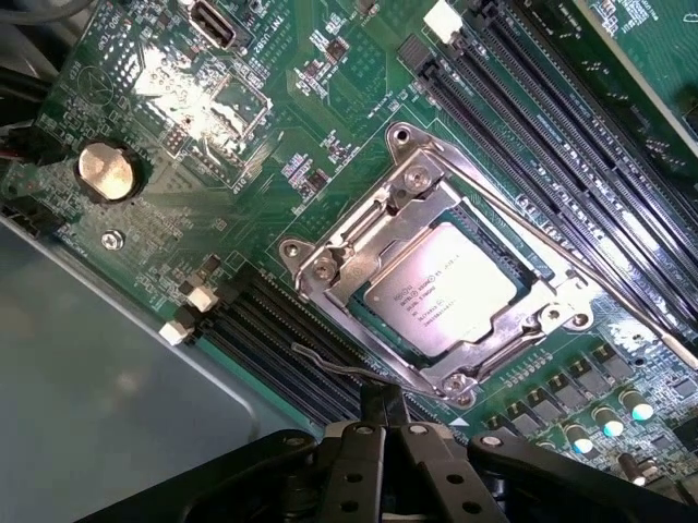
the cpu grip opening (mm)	43
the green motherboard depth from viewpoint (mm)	144
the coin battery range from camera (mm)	149
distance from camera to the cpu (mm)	152
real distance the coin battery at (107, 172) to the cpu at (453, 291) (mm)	129
